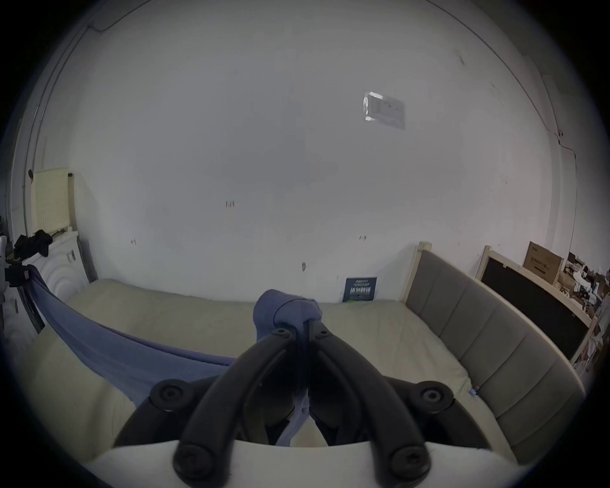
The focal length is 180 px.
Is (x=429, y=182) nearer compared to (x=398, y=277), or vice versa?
(x=429, y=182)

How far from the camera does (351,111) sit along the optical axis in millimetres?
640

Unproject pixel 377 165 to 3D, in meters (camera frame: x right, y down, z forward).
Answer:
(0.326, -0.357, 0.727)

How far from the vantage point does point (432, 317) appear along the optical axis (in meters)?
0.633

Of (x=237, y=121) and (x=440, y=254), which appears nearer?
(x=237, y=121)

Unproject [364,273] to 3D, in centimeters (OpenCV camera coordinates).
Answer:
(30.8, 14.8, 89.1)

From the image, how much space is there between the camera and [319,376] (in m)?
0.073

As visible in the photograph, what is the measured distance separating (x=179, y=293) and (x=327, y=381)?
105.5 cm

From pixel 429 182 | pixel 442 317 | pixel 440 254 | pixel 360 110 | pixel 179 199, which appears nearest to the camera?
pixel 442 317

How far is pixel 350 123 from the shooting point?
0.659 metres

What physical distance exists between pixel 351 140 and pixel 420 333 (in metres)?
0.885

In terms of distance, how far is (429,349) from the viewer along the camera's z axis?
516 mm

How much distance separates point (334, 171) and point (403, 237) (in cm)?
48.9

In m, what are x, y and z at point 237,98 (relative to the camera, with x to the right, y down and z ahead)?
(-0.293, -0.632, 0.578)

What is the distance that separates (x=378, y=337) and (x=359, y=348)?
10.5 centimetres

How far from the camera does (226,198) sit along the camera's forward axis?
0.715m

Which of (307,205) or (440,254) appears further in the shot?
(440,254)

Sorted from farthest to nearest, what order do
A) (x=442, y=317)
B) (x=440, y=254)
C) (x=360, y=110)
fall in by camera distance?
(x=440, y=254) > (x=360, y=110) > (x=442, y=317)

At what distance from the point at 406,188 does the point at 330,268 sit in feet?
1.804

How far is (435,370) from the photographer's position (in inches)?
16.37

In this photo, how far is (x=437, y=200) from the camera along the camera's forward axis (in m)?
0.804

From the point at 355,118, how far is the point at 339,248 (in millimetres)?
611

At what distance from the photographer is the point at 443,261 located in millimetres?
647
